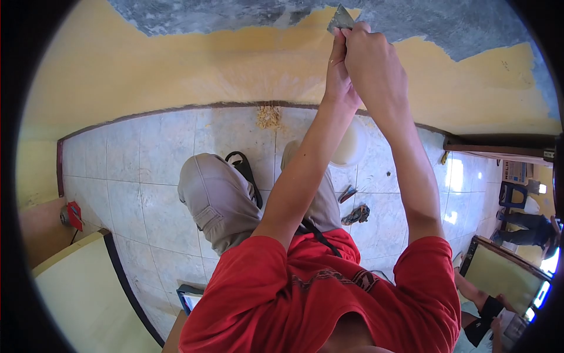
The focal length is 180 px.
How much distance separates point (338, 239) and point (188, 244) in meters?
0.82

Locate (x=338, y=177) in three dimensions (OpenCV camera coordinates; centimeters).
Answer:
(22.0, -0.2, 85.0)

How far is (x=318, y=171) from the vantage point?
0.31m

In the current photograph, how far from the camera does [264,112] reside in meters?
0.77

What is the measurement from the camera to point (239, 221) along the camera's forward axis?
1.158ft

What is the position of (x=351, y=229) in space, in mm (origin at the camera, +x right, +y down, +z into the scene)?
(311, 273, 887)

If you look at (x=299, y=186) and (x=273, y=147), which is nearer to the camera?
(x=299, y=186)

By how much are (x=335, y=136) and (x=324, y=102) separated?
59 millimetres

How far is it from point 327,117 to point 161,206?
1.00m

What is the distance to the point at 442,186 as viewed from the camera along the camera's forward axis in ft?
3.05

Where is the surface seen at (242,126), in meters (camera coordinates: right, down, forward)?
(-0.232, -0.237, 0.795)

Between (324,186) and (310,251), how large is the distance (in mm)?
209

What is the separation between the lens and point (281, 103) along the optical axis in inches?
29.03

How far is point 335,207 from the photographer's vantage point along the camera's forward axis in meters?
0.57

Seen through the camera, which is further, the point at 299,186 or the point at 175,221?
the point at 175,221

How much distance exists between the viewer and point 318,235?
503 mm

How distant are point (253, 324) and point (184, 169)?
0.29 m

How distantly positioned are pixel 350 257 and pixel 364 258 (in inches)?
22.06

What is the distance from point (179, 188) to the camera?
0.32m

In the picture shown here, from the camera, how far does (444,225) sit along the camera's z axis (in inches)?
37.43
